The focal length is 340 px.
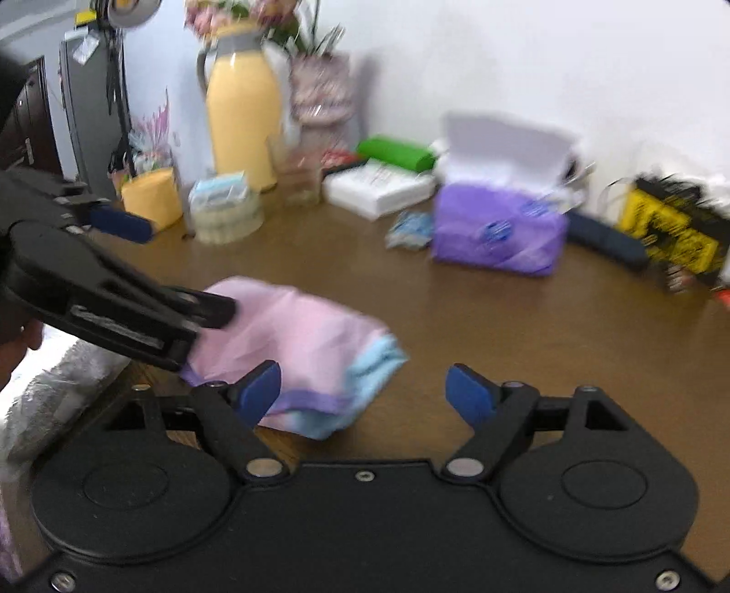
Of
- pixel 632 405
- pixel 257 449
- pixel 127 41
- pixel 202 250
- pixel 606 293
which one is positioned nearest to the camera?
pixel 257 449

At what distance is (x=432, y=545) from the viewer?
0.038 meters

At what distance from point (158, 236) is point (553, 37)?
2.294 feet

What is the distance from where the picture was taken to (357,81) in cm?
64.9

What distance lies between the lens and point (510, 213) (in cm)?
30.9

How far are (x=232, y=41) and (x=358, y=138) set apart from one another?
0.369 metres

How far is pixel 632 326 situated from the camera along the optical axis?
263 mm

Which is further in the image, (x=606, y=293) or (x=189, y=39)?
(x=189, y=39)

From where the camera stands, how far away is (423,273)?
0.341 m

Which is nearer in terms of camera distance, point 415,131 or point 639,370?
point 639,370

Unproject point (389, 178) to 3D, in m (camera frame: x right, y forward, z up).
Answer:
(0.036, 0.495, 0.163)

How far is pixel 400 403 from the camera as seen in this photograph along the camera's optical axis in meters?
0.220

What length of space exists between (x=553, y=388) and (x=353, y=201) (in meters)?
0.352

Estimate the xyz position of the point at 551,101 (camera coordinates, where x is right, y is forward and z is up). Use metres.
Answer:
(0.306, 0.435, 0.303)

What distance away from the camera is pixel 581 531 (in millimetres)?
33

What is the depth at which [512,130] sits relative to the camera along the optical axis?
0.279 m

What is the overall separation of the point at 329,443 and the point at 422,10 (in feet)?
2.269

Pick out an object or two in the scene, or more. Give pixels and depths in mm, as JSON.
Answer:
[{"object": "shared folded cloth", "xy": [297, 338], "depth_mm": 208}, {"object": "purple tissue box", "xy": [497, 233], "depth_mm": 319}]
